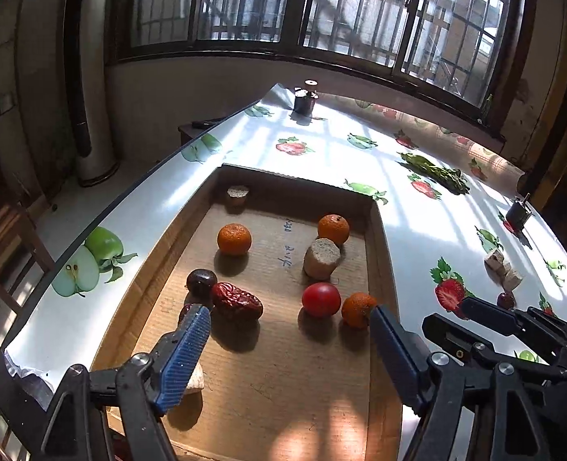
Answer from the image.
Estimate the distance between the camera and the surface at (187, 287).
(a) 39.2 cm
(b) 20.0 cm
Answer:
(b)
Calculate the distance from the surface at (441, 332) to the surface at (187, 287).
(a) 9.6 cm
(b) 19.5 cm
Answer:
(b)
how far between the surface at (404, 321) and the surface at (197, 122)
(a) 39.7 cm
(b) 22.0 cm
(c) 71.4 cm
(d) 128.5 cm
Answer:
(d)
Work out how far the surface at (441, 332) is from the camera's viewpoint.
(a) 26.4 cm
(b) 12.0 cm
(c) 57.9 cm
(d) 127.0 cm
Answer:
(b)
